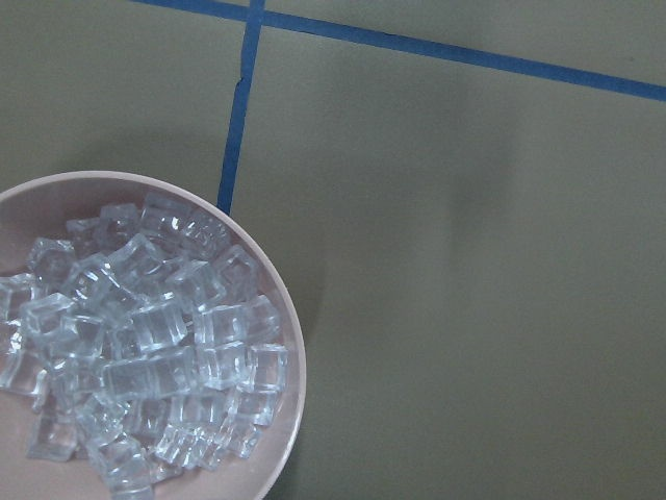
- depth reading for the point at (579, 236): 34.4cm.
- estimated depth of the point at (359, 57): 33.0cm.
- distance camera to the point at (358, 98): 33.1cm.
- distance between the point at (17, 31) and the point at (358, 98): 23.2cm.
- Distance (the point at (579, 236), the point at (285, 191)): 21.1cm.
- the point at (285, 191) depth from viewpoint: 33.2cm.
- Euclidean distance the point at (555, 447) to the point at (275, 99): 32.0cm.
